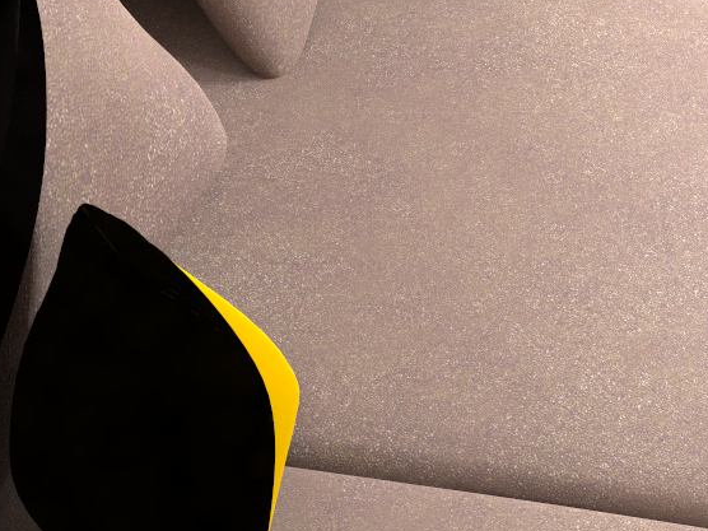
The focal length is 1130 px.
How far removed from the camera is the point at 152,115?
3.32ft

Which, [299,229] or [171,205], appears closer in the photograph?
[171,205]

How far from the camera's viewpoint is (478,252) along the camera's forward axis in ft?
3.84

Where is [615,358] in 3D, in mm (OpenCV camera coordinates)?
(256, 91, 1116)

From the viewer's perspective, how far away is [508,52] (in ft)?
4.43

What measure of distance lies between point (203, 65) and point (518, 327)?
49 cm

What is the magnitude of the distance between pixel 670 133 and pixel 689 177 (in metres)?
0.07

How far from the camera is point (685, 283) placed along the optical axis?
1.18 meters

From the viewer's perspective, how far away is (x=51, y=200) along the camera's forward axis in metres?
0.87

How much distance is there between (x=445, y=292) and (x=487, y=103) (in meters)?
0.27

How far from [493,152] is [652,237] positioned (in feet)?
0.63

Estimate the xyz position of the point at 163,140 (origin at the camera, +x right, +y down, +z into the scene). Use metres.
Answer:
(-0.18, -0.12, 1.04)

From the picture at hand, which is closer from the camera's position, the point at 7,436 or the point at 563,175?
the point at 7,436

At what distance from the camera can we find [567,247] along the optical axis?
1.18m

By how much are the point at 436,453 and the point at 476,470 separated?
0.13ft

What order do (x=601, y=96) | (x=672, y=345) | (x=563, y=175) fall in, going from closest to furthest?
(x=672, y=345) < (x=563, y=175) < (x=601, y=96)

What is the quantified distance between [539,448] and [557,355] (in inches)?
4.0

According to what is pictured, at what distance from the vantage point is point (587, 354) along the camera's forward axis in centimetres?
111

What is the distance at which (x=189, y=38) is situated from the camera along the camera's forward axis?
1342mm

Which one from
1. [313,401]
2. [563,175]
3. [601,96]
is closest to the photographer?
[313,401]

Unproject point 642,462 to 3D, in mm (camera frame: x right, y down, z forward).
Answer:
(267, 183, 1060)

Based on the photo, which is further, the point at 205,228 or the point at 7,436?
the point at 205,228

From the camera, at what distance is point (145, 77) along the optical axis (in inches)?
39.7
